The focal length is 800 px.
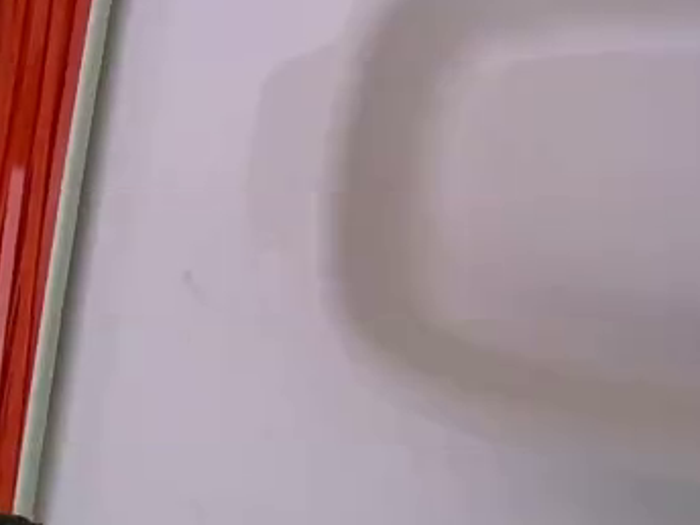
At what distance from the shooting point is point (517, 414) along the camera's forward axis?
0.760ft

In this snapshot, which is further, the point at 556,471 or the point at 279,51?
the point at 279,51

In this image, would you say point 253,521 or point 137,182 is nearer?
point 253,521

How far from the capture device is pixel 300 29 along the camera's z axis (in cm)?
29.2

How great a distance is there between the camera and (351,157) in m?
0.237

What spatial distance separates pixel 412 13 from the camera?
0.237 metres

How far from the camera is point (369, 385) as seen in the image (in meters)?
0.266

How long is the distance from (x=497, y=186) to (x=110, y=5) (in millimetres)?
178

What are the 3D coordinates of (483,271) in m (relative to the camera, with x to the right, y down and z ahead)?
(0.042, 0.003, 0.249)

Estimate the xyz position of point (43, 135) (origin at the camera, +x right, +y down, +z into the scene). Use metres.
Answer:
(-0.120, -0.050, 0.323)

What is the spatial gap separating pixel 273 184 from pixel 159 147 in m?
0.053

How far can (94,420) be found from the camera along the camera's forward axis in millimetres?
310

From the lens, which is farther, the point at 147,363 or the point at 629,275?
the point at 147,363

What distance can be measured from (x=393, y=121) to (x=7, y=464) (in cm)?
20.2

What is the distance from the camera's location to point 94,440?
309mm

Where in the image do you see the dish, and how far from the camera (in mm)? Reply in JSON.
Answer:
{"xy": [692, 173], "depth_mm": 226}

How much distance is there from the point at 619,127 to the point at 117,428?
0.686 feet

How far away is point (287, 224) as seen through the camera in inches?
11.22
